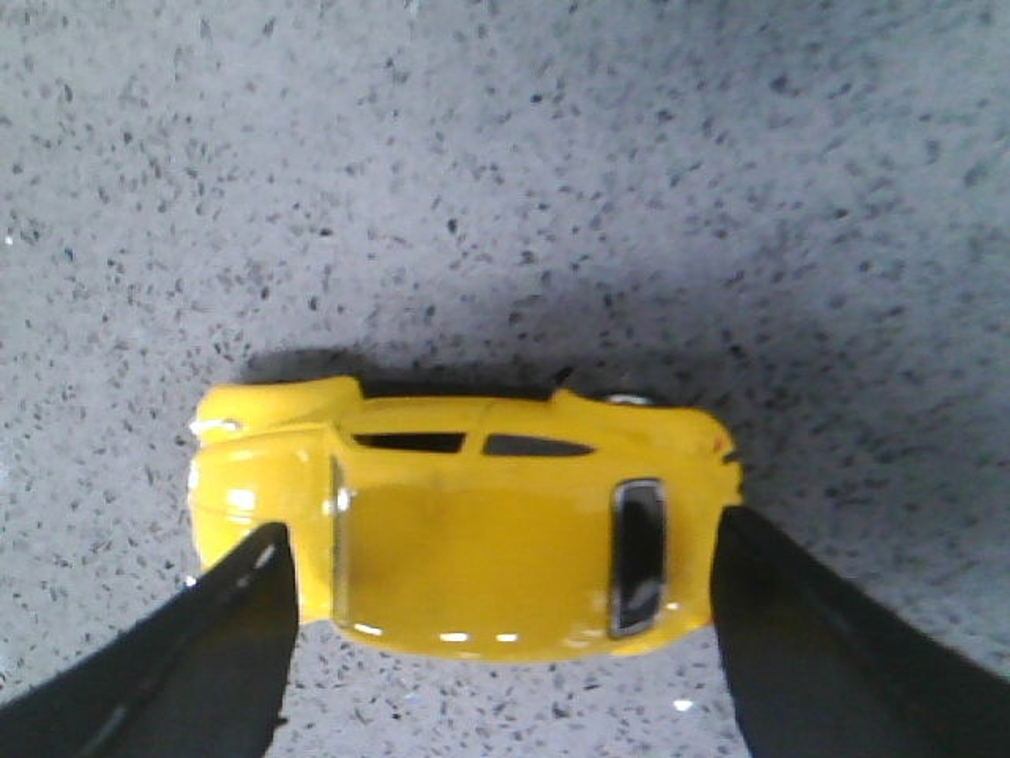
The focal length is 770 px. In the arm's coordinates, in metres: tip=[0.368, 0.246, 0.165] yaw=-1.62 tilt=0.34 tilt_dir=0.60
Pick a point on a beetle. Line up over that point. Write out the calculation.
Beetle: pixel (475, 529)
Spot straight below the gripper: (528, 557)
Error right in the image ≈ -0.009 m
Error up in the image ≈ 0.005 m
Image right, in the arm's axes = (cos(yaw), sin(yaw)) = (cos(-1.62), sin(-1.62)) = (-0.049, -0.999)
Image up, in the arm's axes = (-sin(yaw), cos(yaw)) = (0.999, -0.049)
Move = error right × image right + error up × image up = -0.009 × (-0.049, -0.999) + 0.005 × (0.999, -0.049) = (0.005, 0.009) m
New position = tip + move = (0.368, 0.246) + (0.005, 0.009) = (0.373, 0.255) m
Distance to move = √(0.005² + 0.009²) = 0.010 m
Lined up before moving (within 0.02 m)? 0.010 < 0.02, so yes
